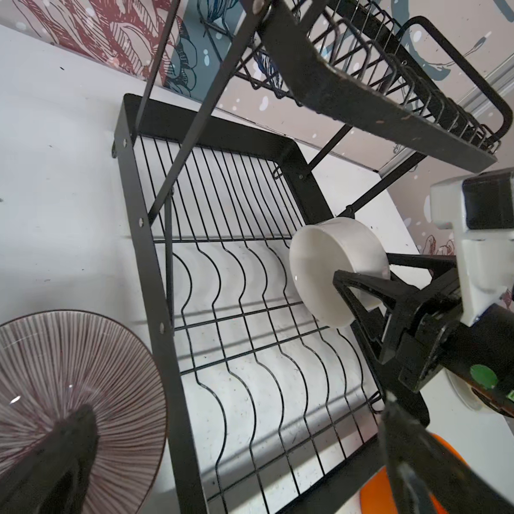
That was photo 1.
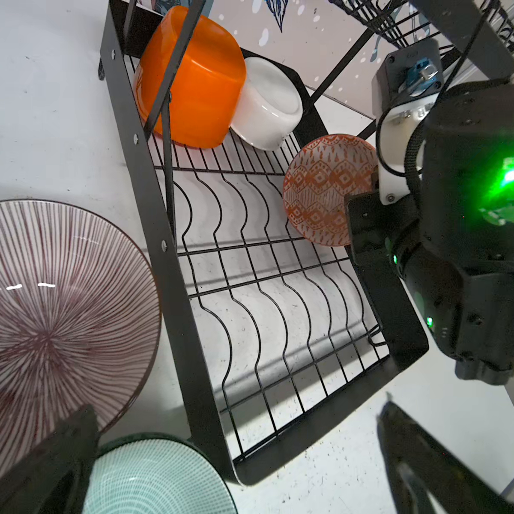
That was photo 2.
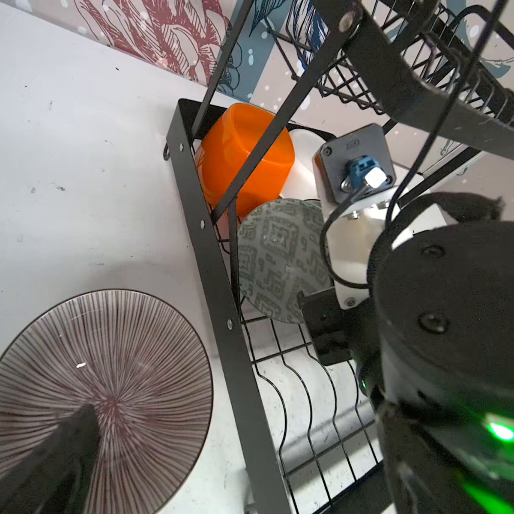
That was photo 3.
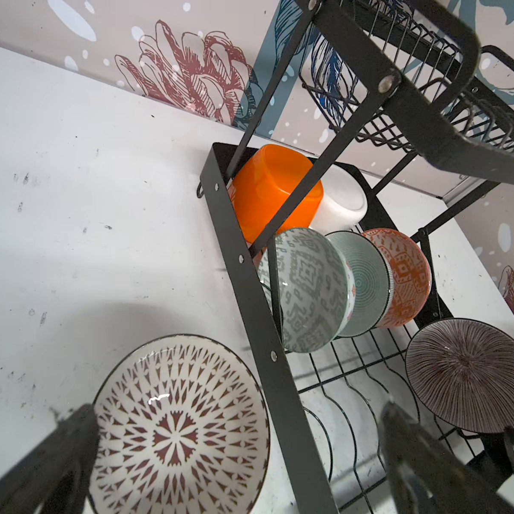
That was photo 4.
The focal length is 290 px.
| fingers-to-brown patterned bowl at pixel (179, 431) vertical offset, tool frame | 12.4 centimeters down |
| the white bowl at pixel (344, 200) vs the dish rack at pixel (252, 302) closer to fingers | the dish rack |
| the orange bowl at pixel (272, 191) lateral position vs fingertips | 4.3 centimeters to the right |
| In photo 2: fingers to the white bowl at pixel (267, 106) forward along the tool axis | 31.8 centimeters |
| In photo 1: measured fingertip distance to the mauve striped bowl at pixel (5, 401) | 15.6 centimeters |
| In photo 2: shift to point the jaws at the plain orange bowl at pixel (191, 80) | 3.8 centimeters to the left and 9.9 centimeters up |
